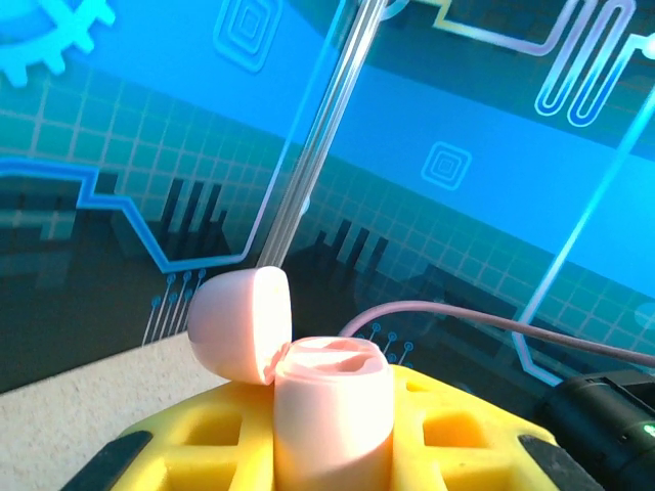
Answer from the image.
Prompt: If a cursor that belongs on the lid seen at x=239, y=312 sat on the gear graphic seen at x=46, y=48 instead, which way would it be off, right or left?
Response: left

Prompt: If the photo is cropped starting at the lower edge, would the lid seen at x=239, y=312 be removed before the gear graphic seen at x=46, y=48?
Response: yes

Prompt: Reading the picture downward from its upper edge, which comes last, the gear graphic seen at x=46, y=48 or the lid seen at x=239, y=312?
Response: the lid

Prompt: If I put my fingers on the left side of the lid seen at x=239, y=312, from the camera's view, are they between the lid seen at x=239, y=312 and the gear graphic seen at x=46, y=48?
Response: yes

